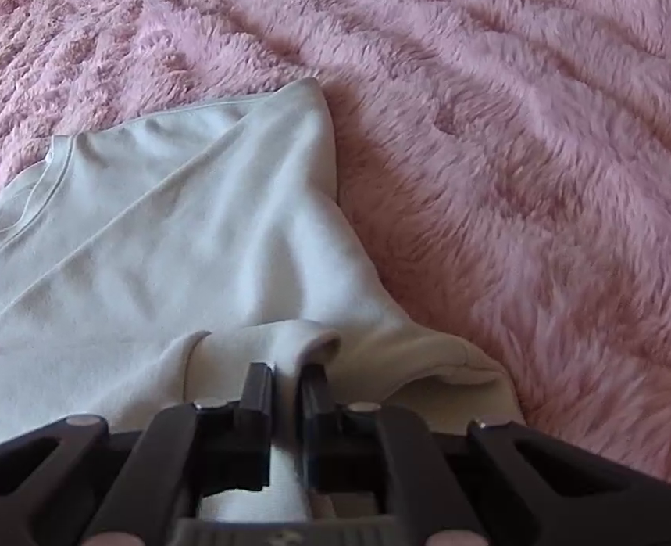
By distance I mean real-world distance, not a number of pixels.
Between the spot at pixel (116, 310) and the spot at pixel (378, 297), the distance is 13 centimeters.
From the camera's viewpoint, the farther of the spot at pixel (408, 118) and the spot at pixel (624, 127) is the spot at pixel (408, 118).
The spot at pixel (635, 307) sits 17 centimeters from the camera.
